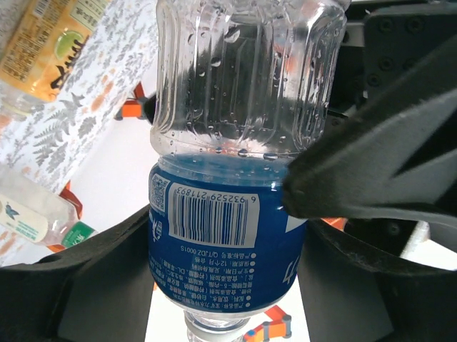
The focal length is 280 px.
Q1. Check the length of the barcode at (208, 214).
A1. 1.1 inches

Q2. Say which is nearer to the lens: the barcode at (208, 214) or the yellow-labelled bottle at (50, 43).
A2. The barcode

